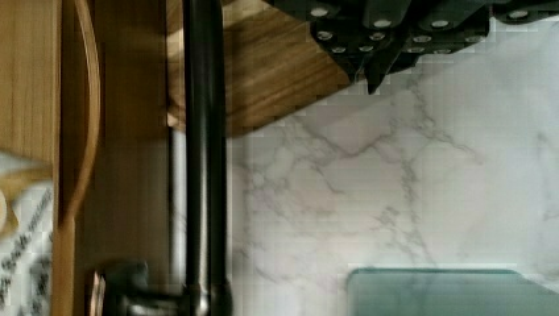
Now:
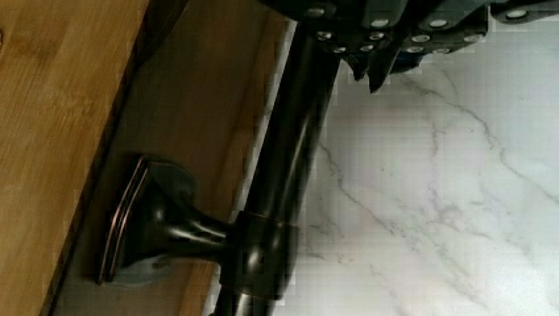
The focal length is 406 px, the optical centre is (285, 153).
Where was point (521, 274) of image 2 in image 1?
hidden
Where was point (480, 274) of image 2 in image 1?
hidden
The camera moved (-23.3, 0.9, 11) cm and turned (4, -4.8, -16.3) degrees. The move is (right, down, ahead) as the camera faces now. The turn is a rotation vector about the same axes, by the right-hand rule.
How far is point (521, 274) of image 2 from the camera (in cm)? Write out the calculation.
In image 1: hidden, so can't triangulate
Depth ~ 19.8 cm
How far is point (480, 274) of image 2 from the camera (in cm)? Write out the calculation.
In image 1: hidden, so can't triangulate
Depth ~ 20.1 cm
